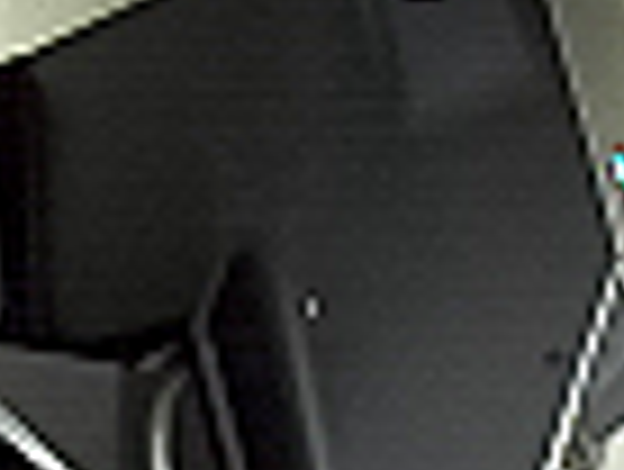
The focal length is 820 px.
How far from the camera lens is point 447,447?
429mm

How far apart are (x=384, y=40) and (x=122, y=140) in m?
0.230

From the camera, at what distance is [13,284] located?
1.980 ft

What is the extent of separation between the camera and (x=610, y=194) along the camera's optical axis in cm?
40.1

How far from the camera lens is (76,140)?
620 mm

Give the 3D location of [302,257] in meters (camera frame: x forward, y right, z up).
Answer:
(0.472, -0.005, -0.013)

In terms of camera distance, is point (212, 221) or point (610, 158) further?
point (212, 221)

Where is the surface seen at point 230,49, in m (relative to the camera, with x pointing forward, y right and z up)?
(0.498, -0.049, 0.114)

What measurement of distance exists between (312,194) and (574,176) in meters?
0.147

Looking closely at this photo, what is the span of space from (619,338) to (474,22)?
18.0 centimetres

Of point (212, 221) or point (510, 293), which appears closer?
point (510, 293)

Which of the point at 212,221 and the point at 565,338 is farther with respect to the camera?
the point at 212,221

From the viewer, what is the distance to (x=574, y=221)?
0.405m

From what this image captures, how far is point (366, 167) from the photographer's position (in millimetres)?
458

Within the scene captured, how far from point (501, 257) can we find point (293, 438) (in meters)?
0.155

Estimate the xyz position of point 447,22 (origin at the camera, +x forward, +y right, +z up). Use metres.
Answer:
(0.436, 0.074, 0.116)

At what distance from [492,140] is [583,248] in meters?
0.073

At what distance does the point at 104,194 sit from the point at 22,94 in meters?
0.122

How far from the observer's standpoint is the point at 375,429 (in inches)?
17.60

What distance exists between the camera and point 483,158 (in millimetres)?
428

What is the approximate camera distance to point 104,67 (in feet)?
2.010
